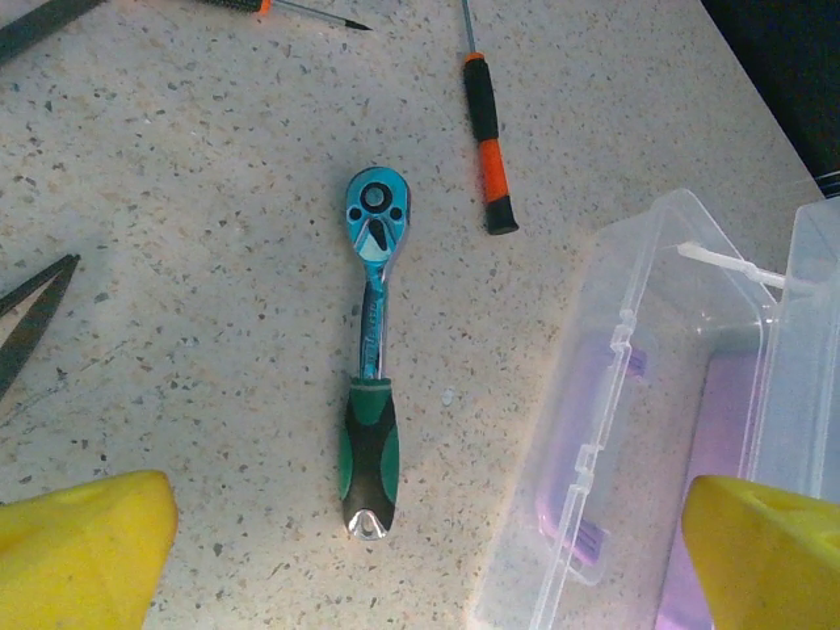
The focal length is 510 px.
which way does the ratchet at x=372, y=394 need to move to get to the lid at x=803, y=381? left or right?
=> Right.
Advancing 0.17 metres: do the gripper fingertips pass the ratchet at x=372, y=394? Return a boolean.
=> True
